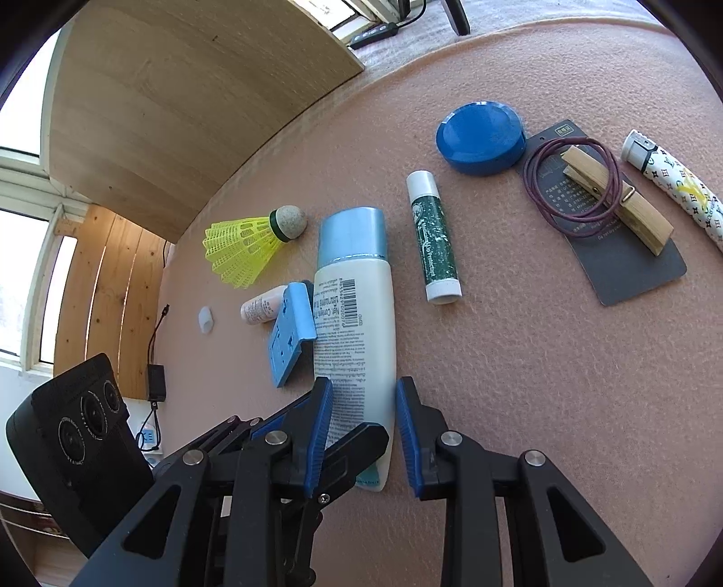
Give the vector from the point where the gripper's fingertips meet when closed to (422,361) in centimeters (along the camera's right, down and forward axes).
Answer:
(2.8, -1.4, 0.1)

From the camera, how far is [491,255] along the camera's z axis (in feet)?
0.381

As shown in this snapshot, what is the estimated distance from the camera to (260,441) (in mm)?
76

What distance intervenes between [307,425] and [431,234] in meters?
0.095

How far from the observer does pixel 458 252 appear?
0.127 m

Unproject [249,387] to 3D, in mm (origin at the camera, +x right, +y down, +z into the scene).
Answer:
(-97, 63, 220)

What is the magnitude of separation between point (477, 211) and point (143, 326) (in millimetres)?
699

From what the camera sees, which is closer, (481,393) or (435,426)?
(435,426)

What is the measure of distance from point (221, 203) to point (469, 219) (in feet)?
1.226

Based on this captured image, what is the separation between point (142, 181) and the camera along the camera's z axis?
1.101 ft

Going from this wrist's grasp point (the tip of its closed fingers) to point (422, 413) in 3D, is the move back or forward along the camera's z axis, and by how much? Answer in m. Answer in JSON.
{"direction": "back", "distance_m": 0.037}

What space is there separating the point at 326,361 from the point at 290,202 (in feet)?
0.526

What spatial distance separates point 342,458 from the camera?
0.329 feet

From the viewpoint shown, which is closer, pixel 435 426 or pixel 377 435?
pixel 435 426

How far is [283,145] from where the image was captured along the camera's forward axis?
26.8cm

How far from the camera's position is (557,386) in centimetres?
9.0

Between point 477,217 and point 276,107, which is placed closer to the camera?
point 477,217

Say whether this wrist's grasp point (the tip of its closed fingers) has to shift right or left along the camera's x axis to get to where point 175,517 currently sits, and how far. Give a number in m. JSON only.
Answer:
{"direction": "left", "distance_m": 0.047}

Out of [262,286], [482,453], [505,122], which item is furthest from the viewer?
[262,286]

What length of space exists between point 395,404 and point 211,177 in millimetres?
427

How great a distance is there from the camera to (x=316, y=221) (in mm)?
199

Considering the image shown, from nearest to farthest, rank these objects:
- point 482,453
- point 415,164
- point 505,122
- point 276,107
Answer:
point 482,453, point 505,122, point 415,164, point 276,107

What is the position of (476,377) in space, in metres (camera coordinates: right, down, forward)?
(0.050, 0.028, 0.113)

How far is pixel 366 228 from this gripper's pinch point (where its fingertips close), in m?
0.078

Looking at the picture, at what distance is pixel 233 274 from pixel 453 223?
6.58 inches

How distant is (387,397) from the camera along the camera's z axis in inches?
4.81

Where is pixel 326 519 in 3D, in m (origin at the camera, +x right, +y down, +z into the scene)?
(-0.024, 0.138, 0.148)
